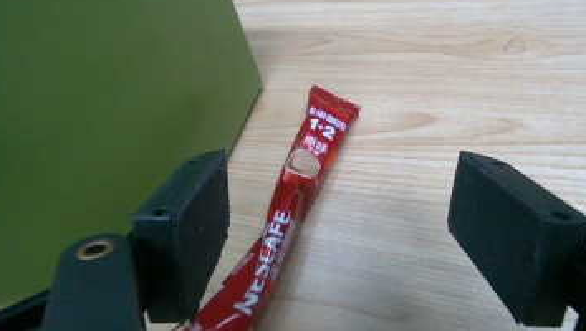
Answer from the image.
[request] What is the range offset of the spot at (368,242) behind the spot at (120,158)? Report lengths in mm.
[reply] 22 millimetres
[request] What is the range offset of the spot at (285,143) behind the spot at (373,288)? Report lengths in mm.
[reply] 53 millimetres
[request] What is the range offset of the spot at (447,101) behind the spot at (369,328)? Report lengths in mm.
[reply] 53 millimetres
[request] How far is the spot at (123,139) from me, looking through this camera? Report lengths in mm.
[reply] 121 millimetres
